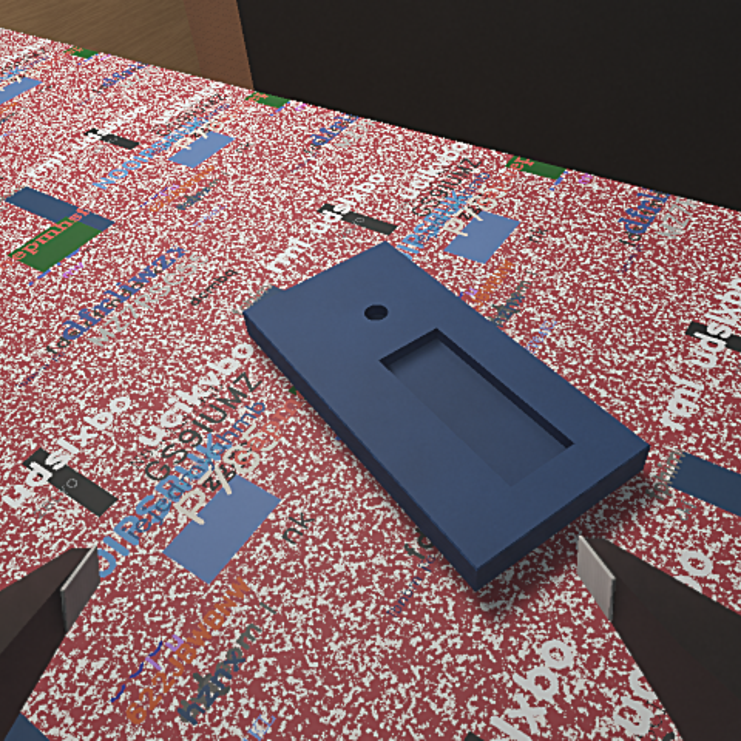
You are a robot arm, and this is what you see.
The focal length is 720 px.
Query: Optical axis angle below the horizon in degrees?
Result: 46 deg
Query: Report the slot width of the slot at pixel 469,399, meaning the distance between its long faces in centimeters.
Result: 3 cm
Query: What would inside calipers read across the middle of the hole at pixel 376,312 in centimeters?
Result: 1 cm
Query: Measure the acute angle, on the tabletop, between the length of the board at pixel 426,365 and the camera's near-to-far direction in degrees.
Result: 30 deg
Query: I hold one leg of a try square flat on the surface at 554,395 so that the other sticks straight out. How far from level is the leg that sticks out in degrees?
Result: 90 deg
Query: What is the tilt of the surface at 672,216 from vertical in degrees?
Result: 90 deg
